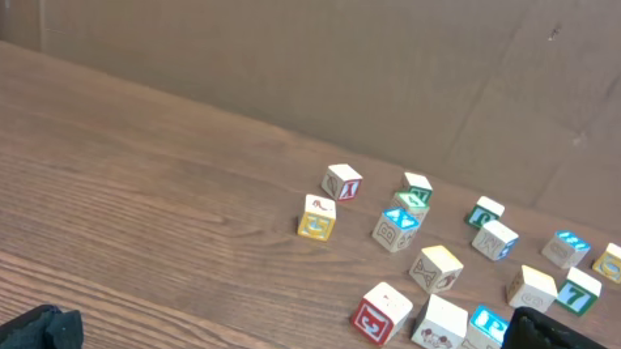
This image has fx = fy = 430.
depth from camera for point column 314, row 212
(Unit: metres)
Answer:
0.402 meters
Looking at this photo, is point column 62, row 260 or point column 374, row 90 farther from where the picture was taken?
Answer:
point column 374, row 90
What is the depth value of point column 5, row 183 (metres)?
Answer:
0.345 meters
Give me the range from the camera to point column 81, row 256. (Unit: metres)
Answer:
0.305 meters
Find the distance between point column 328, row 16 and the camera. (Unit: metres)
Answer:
0.569 meters
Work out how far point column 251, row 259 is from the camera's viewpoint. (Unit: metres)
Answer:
0.362 meters
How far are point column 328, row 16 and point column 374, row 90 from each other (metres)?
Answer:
0.119 meters
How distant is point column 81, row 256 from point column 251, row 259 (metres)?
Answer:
0.134 meters
